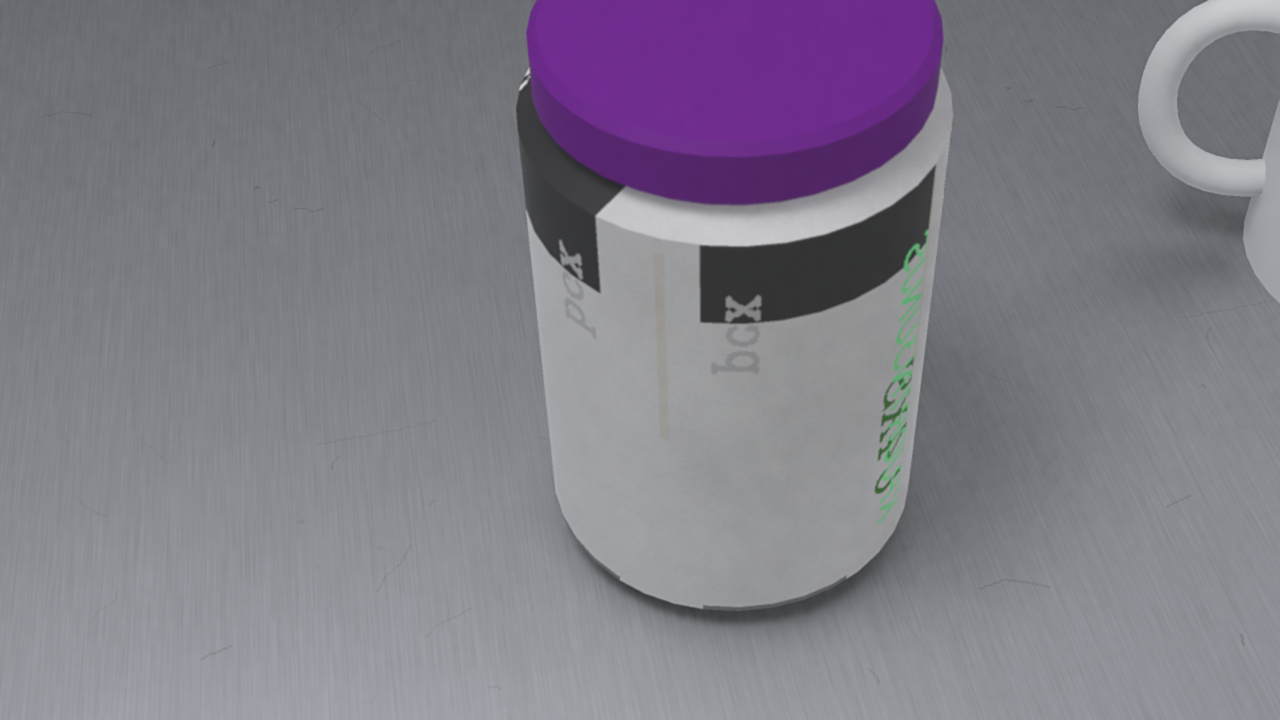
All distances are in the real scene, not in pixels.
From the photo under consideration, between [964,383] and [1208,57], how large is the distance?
16.9cm

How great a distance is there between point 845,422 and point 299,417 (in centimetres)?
16.1

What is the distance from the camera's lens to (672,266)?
32.3 cm

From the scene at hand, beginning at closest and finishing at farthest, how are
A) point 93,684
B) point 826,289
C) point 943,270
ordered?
point 826,289, point 93,684, point 943,270

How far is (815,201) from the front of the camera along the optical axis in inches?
12.51

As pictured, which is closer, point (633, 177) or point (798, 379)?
point (633, 177)

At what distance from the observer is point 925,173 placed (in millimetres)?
329

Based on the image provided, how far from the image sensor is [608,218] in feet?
1.06

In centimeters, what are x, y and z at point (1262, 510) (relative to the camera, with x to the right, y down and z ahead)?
(15.1, 3.7, 42.0)

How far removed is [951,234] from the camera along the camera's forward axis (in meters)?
0.49

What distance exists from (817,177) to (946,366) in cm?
15.6

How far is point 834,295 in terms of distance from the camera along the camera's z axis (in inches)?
13.03

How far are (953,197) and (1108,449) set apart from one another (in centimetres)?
10.2

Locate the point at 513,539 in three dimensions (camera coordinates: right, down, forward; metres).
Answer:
(-0.031, 0.044, 0.421)

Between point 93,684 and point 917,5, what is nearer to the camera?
point 917,5

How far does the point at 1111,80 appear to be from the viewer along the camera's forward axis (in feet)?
1.77

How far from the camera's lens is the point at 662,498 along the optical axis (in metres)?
0.37
